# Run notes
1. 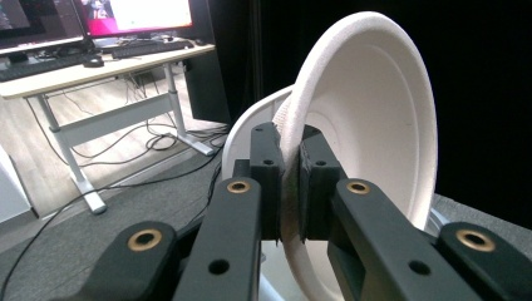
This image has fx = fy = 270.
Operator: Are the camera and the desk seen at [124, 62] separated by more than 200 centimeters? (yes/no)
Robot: No
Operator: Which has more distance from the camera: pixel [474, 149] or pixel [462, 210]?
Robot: Pixel [462, 210]
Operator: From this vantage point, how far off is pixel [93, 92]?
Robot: About 307 centimeters
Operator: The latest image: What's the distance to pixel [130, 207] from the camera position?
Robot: About 153 centimeters
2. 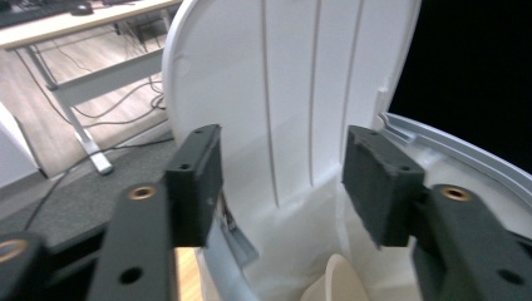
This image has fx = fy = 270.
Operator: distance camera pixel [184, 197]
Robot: About 8 centimeters
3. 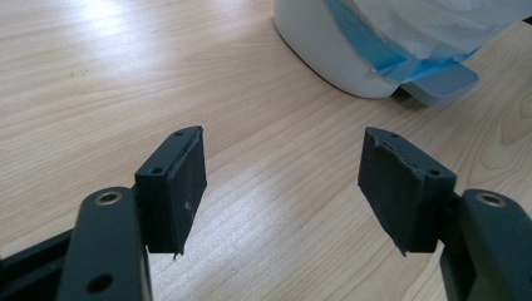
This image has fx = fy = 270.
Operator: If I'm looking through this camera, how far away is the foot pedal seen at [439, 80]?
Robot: About 23 centimeters
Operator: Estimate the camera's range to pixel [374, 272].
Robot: About 16 centimeters
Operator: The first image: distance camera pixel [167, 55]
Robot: About 145 centimeters
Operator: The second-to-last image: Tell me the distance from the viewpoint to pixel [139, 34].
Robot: About 302 centimeters
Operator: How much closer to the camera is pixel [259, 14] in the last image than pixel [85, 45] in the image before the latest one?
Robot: 273 centimeters
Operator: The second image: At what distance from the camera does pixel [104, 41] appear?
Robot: About 309 centimeters
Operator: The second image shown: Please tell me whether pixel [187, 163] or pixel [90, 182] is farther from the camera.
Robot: Pixel [90, 182]
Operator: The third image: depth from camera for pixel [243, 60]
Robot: About 26 centimeters
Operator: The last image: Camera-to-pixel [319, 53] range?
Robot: About 25 centimeters
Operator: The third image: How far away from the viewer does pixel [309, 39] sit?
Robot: About 25 centimeters
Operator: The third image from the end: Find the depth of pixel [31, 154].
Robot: About 203 centimeters
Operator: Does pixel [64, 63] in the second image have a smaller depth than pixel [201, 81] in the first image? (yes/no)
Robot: No
